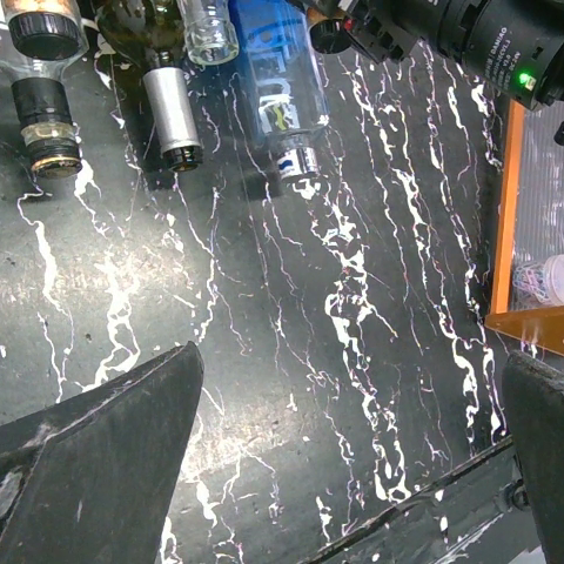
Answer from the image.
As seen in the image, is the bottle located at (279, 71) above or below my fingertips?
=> above
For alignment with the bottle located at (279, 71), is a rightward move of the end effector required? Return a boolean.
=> false
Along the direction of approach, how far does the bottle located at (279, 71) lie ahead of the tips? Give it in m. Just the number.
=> 0.317
